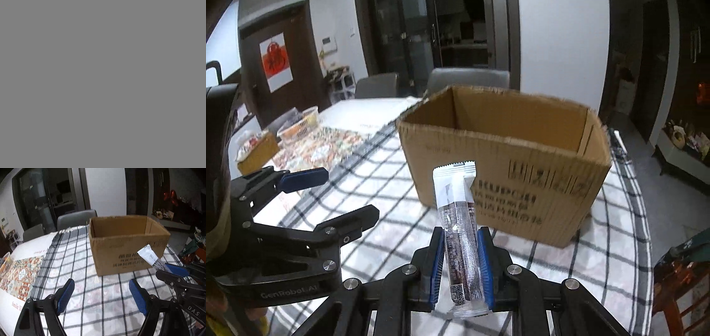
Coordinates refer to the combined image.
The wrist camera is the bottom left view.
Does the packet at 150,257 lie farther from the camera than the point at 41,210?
nope

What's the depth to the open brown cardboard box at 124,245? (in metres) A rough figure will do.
0.19

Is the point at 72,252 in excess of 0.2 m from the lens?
yep

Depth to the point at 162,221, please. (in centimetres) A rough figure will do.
172

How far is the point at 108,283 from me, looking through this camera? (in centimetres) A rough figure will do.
26

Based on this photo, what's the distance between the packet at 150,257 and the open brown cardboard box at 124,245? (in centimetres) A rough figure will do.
8

